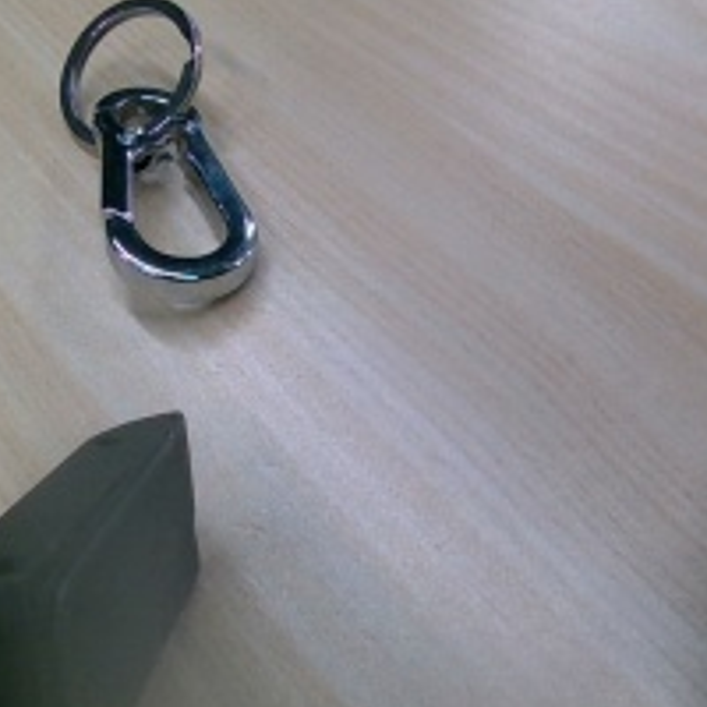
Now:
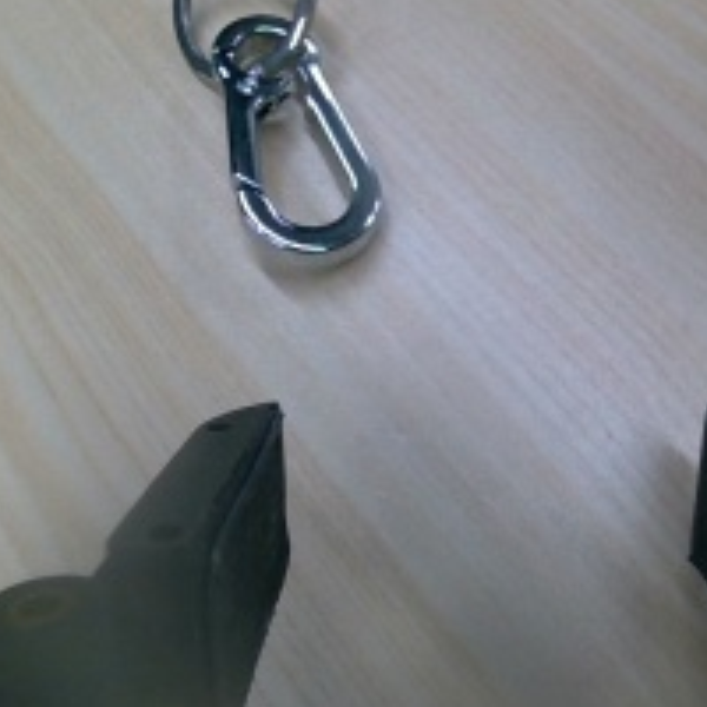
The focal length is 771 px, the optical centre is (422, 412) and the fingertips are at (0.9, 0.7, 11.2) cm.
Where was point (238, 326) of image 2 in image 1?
[97, 366]
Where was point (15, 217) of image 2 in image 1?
out of view
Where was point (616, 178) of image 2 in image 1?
[492, 228]
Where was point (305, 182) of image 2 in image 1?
[182, 230]
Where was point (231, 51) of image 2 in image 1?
[112, 112]
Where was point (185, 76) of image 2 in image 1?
[67, 144]
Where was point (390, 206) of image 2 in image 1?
[268, 252]
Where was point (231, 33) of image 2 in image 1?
[113, 100]
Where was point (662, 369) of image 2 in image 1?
[549, 397]
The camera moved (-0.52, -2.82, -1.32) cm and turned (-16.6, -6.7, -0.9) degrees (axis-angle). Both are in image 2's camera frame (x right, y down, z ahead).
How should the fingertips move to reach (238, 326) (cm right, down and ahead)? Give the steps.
In image 1: (97, 366)
Lens distortion: small
Without the rotation = (97, 366) rotated by (16.6, 6.7, 0.9) degrees = (185, 133)
Parallax in y = 133 - 326 = -193 px
Pixels from centre = 133 - 412 = -279 px
Depth = (focal length × move down - pixels from centre × move ahead) / parallax = (771 × (-2.82) - (-279) × (-1.32)) / (-193) = (-2174.22 - 368.28) / (-193) = -2542.5 / (-193) = 13.2 cm
Right of the camera = (x - centre x) × depth / focal length = (238 - 422) × 13.2 / 771 = -3.2 cm
Down from the camera = (y - centre y) × depth / focal length = (326 - 412) × 13.2 / 771 = -1.5 cm
From the fingertips = (right, down, depth) - fingertips = (-3.2, -1.5, 13.2) - (0.9, 0.7, 11.2) = (-4.1, -2.2, 2.0) cm
Between the fingers? no
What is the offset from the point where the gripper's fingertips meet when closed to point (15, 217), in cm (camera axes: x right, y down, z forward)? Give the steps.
In image 1: out of view, so can't triangulate
Estimated depth ≈ 14.1 cm
Right of the camera = (x - centre x) × depth / focal length = (15 - 422) × 14.1 / 771 = -7.4 cm
Down from the camera = (y - centre y) × depth / focal length = (217 - 412) × 14.1 / 771 = -3.6 cm
From the fingertips = (right, down, depth) - fingertips = (-7.4, -3.6, 14.1) - (0.9, 0.7, 11.2) = (-8.3, -4.3, 2.9) cm
Between the fingers? no
